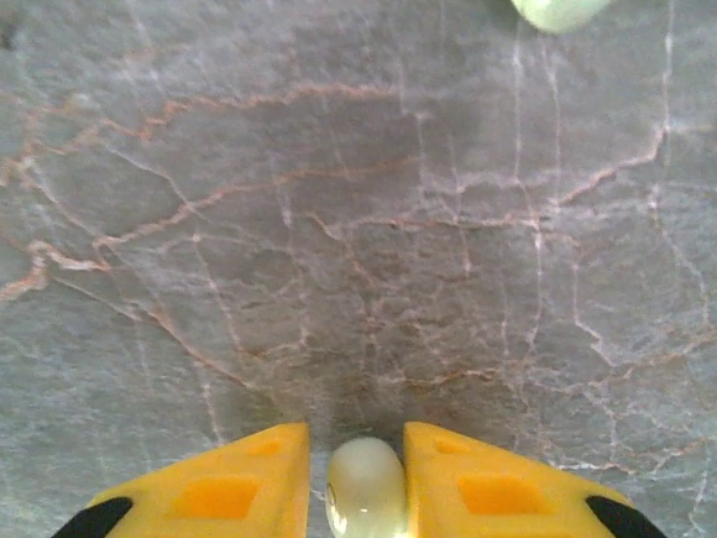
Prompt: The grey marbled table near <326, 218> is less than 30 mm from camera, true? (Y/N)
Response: N

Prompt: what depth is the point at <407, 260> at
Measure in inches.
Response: 3.3 in.

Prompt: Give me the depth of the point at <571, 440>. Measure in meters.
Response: About 0.095 m.

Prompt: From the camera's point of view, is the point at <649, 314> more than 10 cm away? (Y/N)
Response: N

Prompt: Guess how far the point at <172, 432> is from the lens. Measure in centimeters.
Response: Roughly 9.9 cm.

